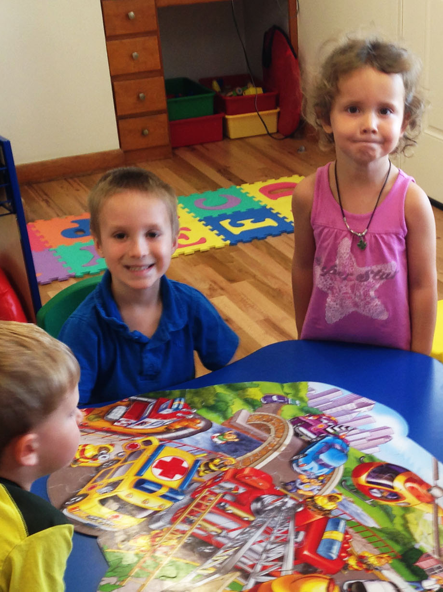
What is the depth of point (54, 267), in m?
3.066
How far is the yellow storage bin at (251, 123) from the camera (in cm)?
434.4
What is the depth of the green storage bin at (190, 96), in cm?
425.0
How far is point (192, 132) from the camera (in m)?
4.258
